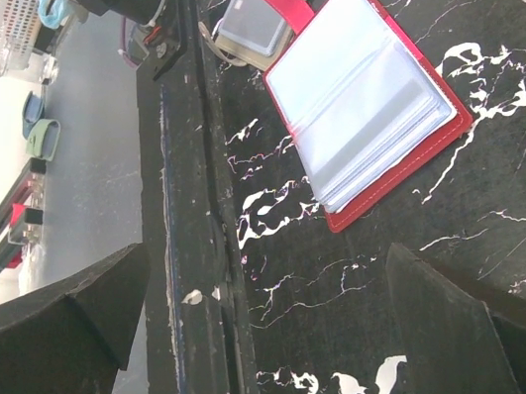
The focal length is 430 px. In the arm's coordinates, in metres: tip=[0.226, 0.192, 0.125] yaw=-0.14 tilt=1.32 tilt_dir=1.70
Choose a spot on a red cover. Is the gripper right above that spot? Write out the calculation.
Red cover: pixel (285, 0)
Going straight down, the gripper lands at: (423, 281)
Offset right in the picture ≈ -0.071 m
Offset up in the picture ≈ 0.219 m
Picture right, in the arm's axes = (cos(yaw), sin(yaw)) = (cos(-0.14), sin(-0.14)) = (0.990, -0.140)
Picture up, in the arm's axes = (-sin(yaw), cos(yaw)) = (0.140, 0.990)
Move = offset right × picture right + offset up × picture up = -0.071 × (0.990, -0.140) + 0.219 × (0.140, 0.990) = (-0.040, 0.227) m
Goal = tip + move = (0.226, 0.192) + (-0.040, 0.227) = (0.186, 0.419) m
Distance to move = √((-0.040)² + 0.227²) = 0.230 m
Lined up (within 0.02 m)? 0.230 ≥ 0.02, so no
